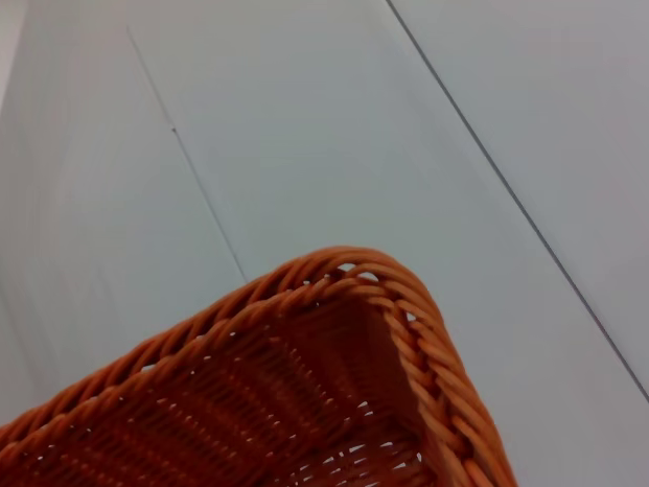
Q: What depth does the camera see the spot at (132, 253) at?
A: 71.3cm
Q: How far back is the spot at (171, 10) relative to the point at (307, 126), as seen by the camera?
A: 10.4cm
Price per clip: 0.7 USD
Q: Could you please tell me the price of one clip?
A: The price of one clip is 0.7 USD.
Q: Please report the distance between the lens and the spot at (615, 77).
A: 48.7cm
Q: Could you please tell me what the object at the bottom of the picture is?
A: It is an orange woven basket.
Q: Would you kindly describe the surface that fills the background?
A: A plain, pale surface with thin seams
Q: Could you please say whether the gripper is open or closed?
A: The gripper isn't visible in this photo, so I can't tell whether it is open or closed.
